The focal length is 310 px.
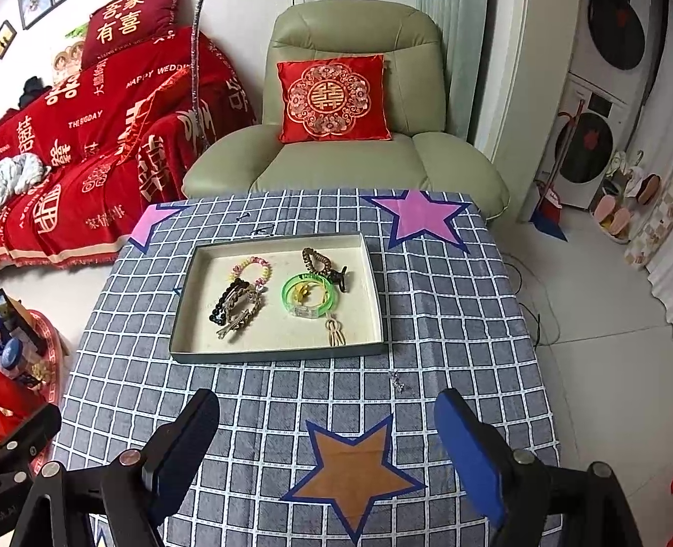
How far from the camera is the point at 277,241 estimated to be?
514mm

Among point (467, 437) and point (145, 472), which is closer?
point (145, 472)

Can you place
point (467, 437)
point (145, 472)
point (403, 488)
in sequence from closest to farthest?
point (145, 472) → point (467, 437) → point (403, 488)

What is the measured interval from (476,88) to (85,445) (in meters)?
1.68

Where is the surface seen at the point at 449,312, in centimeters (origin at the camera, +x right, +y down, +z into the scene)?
(17.3, 5.6, 44.9)

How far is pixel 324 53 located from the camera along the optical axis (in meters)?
1.08

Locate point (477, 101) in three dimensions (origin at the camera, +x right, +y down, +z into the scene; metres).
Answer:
(0.632, -0.796, 1.152)

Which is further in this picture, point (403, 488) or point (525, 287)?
point (525, 287)

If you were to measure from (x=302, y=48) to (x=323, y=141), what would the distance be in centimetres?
50.4

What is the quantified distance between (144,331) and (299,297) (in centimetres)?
26.2

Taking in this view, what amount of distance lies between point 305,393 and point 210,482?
0.17m

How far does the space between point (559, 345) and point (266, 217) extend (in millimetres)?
1192

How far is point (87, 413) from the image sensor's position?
0.32m

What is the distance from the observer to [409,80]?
1067 mm

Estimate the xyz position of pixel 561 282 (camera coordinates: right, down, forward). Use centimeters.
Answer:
(109.6, 0.6, 122.9)

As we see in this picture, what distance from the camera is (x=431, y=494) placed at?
28.0 centimetres

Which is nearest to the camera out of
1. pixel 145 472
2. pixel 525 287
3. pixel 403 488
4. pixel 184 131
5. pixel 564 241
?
pixel 145 472

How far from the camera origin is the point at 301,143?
1070 mm

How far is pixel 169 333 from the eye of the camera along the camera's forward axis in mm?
426

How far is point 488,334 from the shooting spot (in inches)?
16.76

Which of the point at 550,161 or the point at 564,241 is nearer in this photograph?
the point at 550,161

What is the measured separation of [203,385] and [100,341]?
0.755 ft

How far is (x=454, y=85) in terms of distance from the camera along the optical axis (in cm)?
109.2
